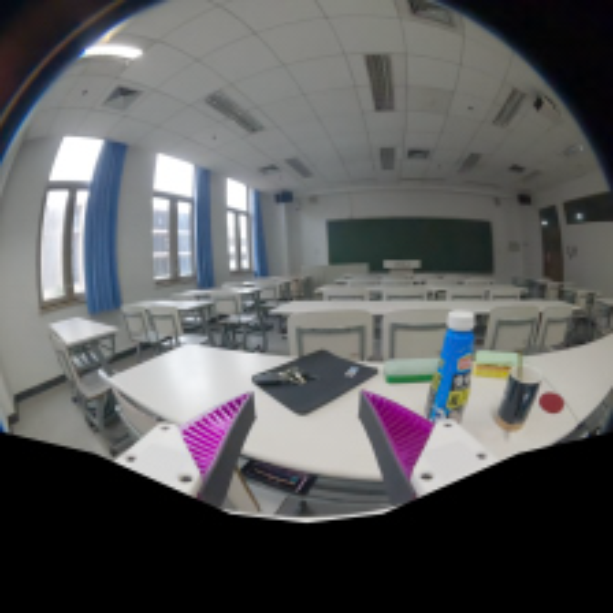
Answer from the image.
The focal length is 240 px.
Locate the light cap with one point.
(461, 321)
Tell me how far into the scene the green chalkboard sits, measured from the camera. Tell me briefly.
Somewhere near 6.19 metres.
